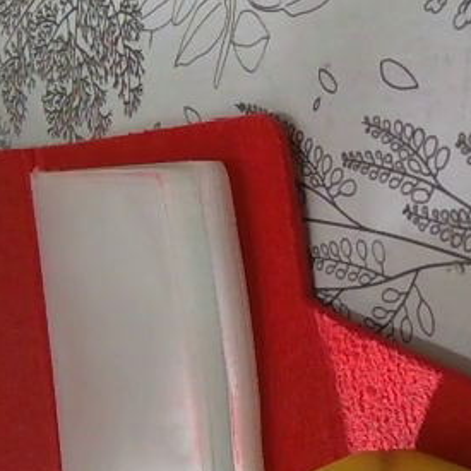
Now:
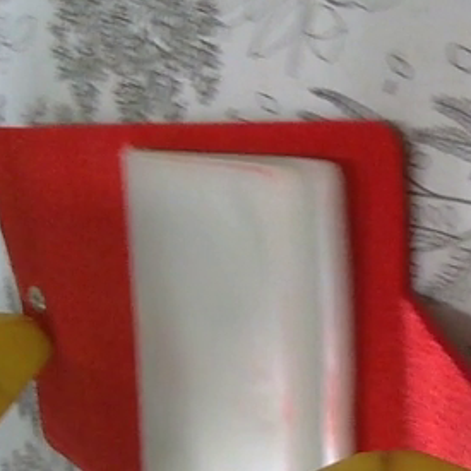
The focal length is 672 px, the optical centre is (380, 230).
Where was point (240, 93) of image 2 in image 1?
[163, 104]
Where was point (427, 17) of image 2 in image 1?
[355, 25]
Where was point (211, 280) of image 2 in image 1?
[129, 311]
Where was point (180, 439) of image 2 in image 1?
out of view
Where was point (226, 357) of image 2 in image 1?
[145, 397]
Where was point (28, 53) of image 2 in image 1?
out of view
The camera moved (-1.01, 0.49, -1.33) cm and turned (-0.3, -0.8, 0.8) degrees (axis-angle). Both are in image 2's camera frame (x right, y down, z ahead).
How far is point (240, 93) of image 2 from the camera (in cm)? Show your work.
In image 1: (163, 104)
Lens distortion: small
Corrected for the turn = (163, 104) rotated by (0.3, 0.8, -0.8) degrees = (171, 104)
Parallax in x = 171 - 240 = -69 px
Pixels from centre = 171 - 380 = -209 px
Depth = (focal length * move right - pixels from centre * move ahead) / parallax = (672 * (-1.01) - (-209) * (-1.33)) / (-69) = (-678.72 - 277.97) / (-69) = -956.69 / (-69) = 13.9 cm
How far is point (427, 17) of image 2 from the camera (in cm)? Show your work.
In image 1: (355, 25)
Lens distortion: small
Corrected for the turn = (355, 25) rotated by (0.3, 0.8, -0.8) degrees = (361, 22)
Parallax in x = 361 - 427 = -66 px
Pixels from centre = 361 - 380 = -19 px
Depth = (focal length * move right - pixels from centre * move ahead) / parallax = (672 * (-1.01) - (-19) * (-1.33)) / (-66) = (-678.72 - 25.27) / (-66) = -703.99 / (-66) = 10.7 cm
